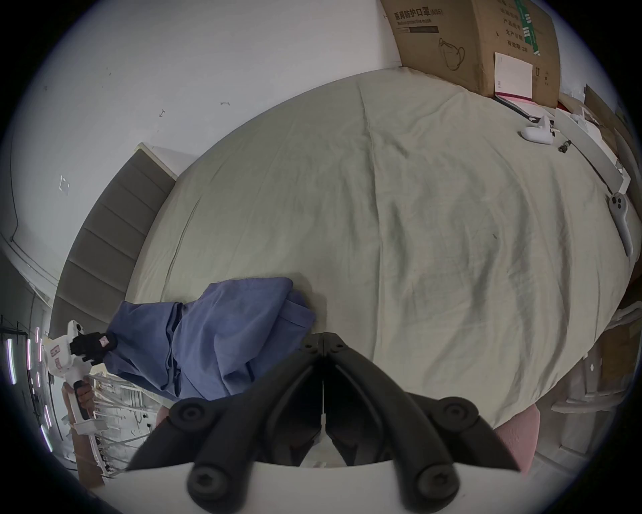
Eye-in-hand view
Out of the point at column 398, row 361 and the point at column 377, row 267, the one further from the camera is the point at column 377, row 267.
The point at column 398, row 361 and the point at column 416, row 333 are 30 mm apart.
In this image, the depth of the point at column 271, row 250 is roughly 259 mm.
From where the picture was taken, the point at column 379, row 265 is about 189 mm away.
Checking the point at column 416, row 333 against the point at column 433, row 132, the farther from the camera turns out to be the point at column 433, row 132.
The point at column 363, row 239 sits 210 mm from the camera.
